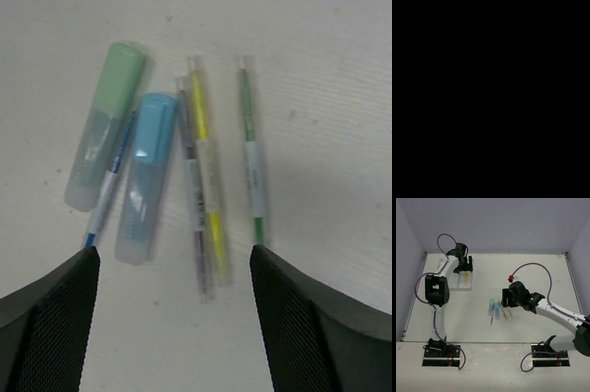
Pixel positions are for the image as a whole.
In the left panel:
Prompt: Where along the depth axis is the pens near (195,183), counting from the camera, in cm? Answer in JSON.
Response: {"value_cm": 25.8}

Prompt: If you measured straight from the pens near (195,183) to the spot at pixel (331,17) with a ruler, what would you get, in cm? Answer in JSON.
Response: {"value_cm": 12.8}

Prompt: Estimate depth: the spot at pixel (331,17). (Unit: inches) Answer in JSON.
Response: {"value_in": 9.0}

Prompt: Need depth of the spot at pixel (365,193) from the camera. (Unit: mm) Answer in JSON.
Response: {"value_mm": 238}

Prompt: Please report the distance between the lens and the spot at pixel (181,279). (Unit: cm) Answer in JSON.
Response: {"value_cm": 27.5}

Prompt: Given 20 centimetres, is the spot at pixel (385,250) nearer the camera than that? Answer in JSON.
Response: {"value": false}

